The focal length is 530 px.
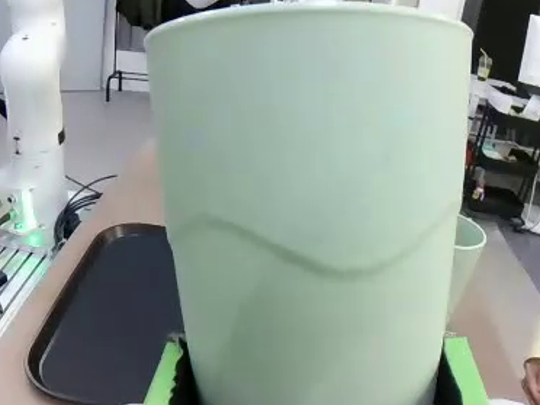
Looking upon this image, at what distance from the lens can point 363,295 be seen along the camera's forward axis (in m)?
0.103

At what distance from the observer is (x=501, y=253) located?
257.7 centimetres

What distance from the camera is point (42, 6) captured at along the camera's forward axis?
792mm

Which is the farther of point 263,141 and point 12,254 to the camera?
point 12,254

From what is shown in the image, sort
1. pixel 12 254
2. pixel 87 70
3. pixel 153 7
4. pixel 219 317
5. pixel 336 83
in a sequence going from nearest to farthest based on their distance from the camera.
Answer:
pixel 336 83, pixel 219 317, pixel 12 254, pixel 153 7, pixel 87 70

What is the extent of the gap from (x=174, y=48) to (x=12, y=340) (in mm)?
525

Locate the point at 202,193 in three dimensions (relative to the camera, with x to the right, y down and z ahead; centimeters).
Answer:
(-1.3, -0.2, 10.3)

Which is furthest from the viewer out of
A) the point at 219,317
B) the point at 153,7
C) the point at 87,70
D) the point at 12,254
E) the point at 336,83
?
the point at 87,70

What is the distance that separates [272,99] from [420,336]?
0.063 m

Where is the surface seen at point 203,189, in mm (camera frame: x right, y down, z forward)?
(-13, -3, 103)

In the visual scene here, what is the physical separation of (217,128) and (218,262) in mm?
28

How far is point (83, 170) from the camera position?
2930mm

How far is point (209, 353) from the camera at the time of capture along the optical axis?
0.389ft

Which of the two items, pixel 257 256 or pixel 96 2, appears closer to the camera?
pixel 257 256

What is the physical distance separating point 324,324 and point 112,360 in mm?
466

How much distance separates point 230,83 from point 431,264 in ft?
0.187

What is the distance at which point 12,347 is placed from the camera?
50.4cm

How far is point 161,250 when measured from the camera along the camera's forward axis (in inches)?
28.21

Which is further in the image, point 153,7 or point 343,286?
point 153,7

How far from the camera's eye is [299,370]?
108 mm

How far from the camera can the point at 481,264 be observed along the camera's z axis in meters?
2.451

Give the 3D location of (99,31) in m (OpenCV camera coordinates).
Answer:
(-1.418, -1.407, 4.031)

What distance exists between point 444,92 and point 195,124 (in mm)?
49
